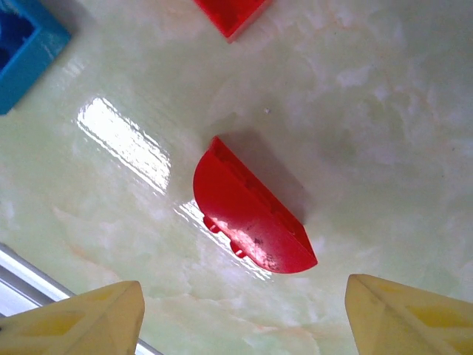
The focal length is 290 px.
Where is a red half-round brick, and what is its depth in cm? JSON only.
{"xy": [251, 218], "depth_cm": 11.0}
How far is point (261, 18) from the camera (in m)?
0.117
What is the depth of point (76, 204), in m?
0.145
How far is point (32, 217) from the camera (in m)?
0.148
